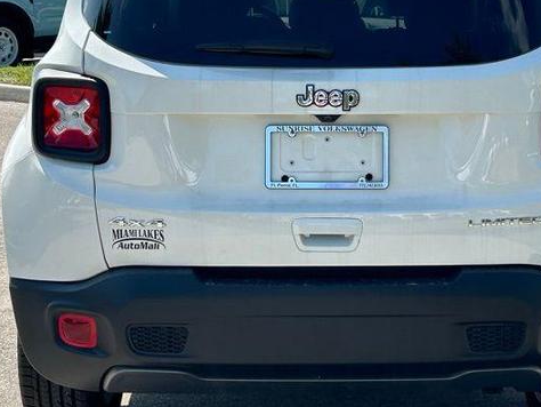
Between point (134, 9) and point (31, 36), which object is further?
point (31, 36)

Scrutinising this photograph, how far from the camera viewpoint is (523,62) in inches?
134

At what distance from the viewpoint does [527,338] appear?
3464mm

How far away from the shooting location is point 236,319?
11.2ft

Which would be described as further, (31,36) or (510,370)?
(31,36)

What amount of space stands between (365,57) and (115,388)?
123 centimetres

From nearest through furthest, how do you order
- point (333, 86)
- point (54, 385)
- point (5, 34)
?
1. point (333, 86)
2. point (54, 385)
3. point (5, 34)

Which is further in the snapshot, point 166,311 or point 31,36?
point 31,36

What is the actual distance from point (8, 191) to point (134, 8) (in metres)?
0.68

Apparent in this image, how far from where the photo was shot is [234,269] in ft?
11.4

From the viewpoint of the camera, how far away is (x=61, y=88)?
354cm

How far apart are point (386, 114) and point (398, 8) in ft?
1.18

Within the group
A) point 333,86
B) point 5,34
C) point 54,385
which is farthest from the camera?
point 5,34

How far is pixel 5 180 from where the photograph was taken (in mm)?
3719

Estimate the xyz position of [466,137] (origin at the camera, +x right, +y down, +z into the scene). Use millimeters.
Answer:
(560, -188, 3410)

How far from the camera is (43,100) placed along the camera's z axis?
3577mm

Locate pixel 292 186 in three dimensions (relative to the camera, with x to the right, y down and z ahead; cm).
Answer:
(6, -5, 342)

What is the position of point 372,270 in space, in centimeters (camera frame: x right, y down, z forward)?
(29, 19, 345)

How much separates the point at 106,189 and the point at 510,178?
117cm

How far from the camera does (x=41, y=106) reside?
11.7 feet

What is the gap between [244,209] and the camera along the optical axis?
11.2 ft

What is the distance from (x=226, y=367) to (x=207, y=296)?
9.4 inches

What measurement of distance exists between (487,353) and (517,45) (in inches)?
35.4
